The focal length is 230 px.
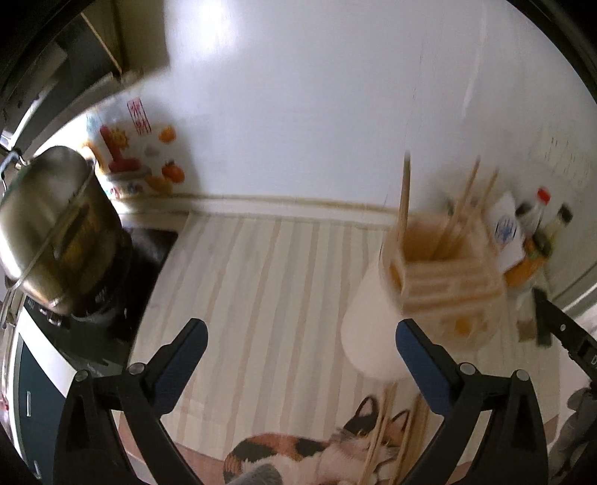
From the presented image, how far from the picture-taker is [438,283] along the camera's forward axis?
165 millimetres

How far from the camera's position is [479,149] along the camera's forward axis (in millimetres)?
261

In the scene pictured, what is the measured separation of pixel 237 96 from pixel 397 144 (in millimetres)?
254

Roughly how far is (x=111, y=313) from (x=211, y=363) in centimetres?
24.9

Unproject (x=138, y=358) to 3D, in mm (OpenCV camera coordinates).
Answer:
(-288, 188, 301)

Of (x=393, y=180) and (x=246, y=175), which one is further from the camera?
(x=246, y=175)

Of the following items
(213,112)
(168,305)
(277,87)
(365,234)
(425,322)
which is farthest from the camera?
(365,234)

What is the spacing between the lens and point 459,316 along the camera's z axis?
0.491 feet

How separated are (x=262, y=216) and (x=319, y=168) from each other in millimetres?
166

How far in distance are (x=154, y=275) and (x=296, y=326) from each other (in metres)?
0.30

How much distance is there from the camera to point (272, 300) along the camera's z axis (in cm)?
37.0

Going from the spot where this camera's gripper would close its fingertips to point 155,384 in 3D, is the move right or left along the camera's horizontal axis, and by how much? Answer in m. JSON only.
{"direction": "left", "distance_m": 0.048}

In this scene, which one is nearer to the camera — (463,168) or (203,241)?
(463,168)

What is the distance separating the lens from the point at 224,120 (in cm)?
30.7

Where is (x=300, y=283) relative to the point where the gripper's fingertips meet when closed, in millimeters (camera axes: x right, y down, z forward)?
(2, 17, 256)

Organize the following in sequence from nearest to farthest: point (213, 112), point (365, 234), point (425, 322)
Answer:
point (425, 322) < point (213, 112) < point (365, 234)

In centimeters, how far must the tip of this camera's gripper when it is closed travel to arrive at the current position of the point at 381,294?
7.6

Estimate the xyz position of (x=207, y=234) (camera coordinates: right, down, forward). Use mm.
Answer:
(-195, -39, 452)

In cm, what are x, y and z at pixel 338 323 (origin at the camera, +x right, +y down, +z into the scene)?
(6.1, 11.1, 34.5)

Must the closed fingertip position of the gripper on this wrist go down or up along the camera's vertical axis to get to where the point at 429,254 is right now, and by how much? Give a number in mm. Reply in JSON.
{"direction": "up", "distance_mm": 33}

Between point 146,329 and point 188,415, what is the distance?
0.569 feet

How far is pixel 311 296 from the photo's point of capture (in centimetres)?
37.3

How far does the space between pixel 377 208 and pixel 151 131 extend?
1.535 ft

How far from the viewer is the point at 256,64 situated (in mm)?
226

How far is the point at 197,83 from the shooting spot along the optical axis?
248 mm

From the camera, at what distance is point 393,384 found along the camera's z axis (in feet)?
0.93

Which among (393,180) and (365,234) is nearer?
(393,180)
